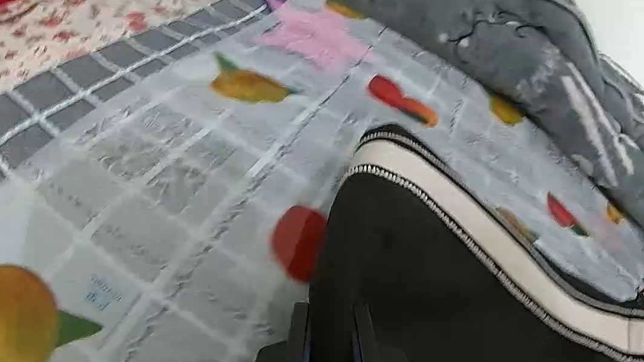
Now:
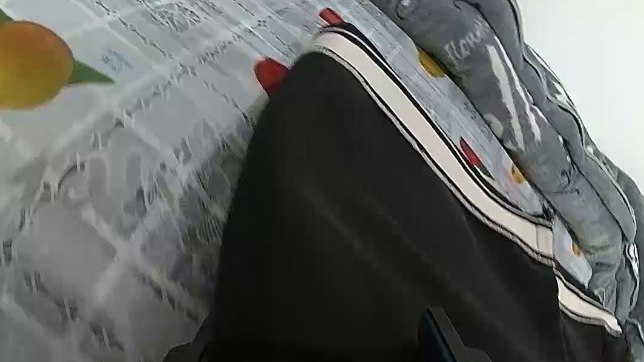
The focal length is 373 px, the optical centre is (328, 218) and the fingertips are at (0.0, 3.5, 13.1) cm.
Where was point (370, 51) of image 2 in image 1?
[423, 153]
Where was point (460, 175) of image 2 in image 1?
[541, 286]
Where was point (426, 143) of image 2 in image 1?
[502, 260]
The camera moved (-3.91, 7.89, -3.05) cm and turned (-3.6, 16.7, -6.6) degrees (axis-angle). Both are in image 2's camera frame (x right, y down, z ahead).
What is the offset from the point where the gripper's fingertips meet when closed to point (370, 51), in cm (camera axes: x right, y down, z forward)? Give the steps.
Same point in image 1: (423, 153)
Lens distortion: too large to triangulate
Depth by eye ≈ 24.9 cm
Right of the camera ≈ 3.1 cm
Down from the camera ≈ -12.1 cm
Offset = (right, down, depth) − fingertips = (3.1, -12.1, 24.9) − (0.0, 3.5, 13.1) = (3.1, -15.6, 11.8) cm
Would closing now pinch that exact spot? no
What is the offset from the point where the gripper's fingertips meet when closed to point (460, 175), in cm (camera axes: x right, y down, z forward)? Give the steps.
Same point in image 1: (541, 286)
Lens distortion: too large to triangulate
Depth by eye ≈ 27.3 cm
Right of the camera ≈ 10.2 cm
Down from the camera ≈ -3.4 cm
Offset = (right, down, depth) − fingertips = (10.2, -3.4, 27.3) − (0.0, 3.5, 13.1) = (10.2, -6.9, 14.2) cm
Would closing now pinch that exact spot? no
